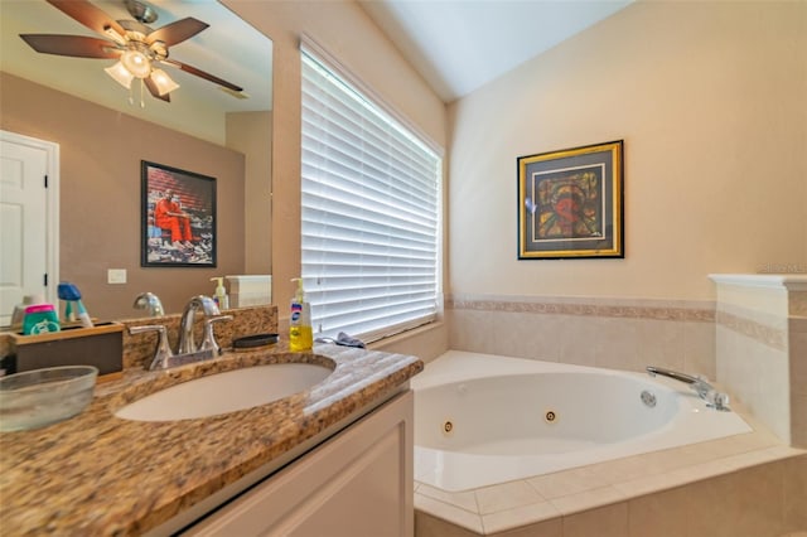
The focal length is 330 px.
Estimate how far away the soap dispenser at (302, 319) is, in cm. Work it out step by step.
Endpoints: (301, 278), (301, 351)
Physical span ≈ 23.2 cm
Apparent span = 351 - 278 = 73 px
Distance = focal length * physical span / apparent span = 330 * 23.2 / 73 = 104.9 cm
